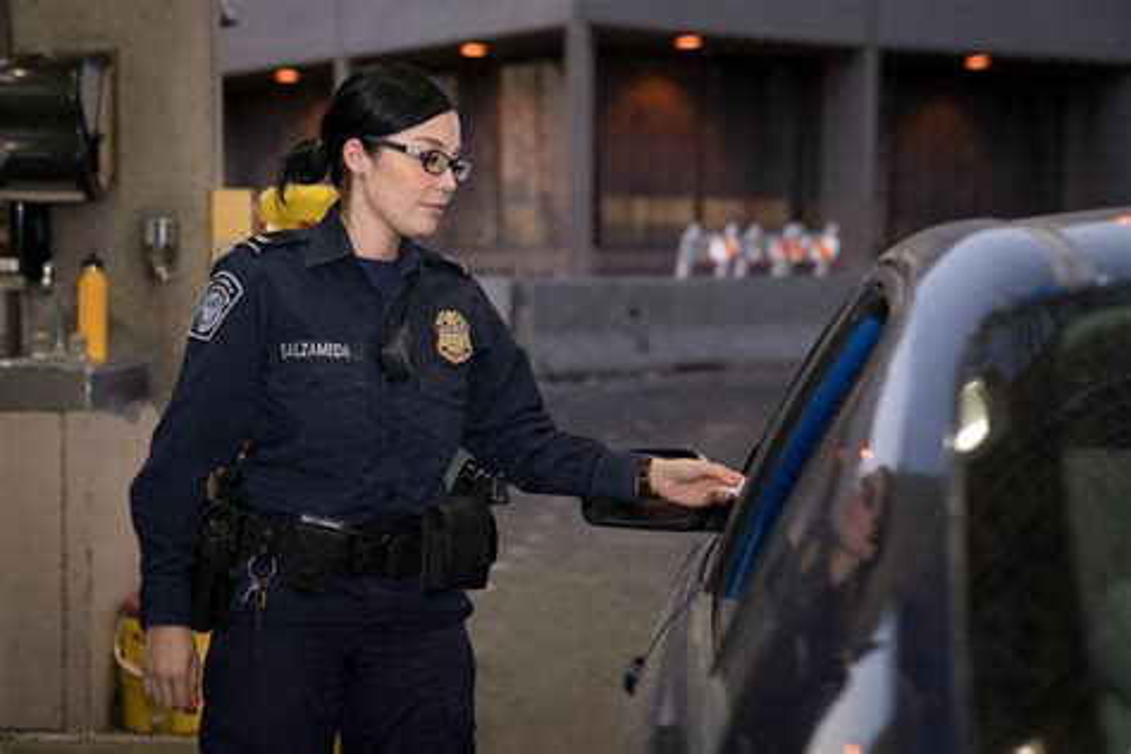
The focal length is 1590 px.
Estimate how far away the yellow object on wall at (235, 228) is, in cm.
573.0
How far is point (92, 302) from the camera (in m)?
5.488
